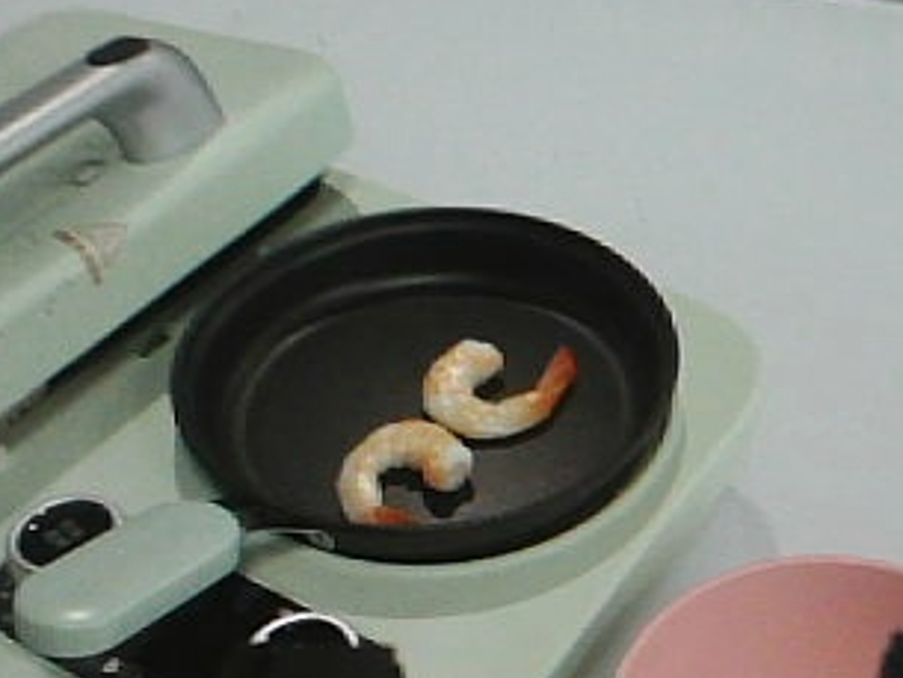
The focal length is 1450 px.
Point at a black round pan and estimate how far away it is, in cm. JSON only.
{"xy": [312, 350], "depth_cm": 50.9}
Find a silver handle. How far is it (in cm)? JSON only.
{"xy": [140, 90], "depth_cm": 47.5}
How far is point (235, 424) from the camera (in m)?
0.48
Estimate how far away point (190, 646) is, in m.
0.40
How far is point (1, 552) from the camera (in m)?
0.43
